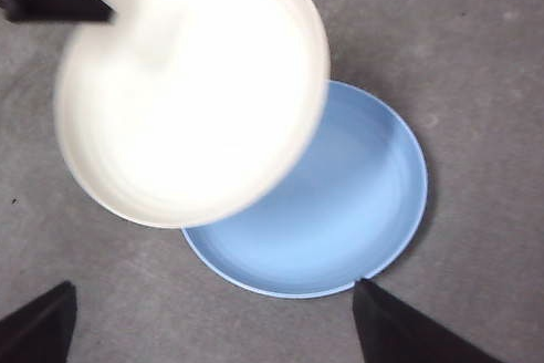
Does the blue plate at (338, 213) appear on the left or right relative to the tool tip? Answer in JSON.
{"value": "right"}
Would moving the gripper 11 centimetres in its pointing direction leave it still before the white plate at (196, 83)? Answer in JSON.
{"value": true}
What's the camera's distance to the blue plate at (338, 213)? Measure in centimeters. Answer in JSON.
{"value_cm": 40.2}
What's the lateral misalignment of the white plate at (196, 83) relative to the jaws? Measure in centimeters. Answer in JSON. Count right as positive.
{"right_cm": -1.3}
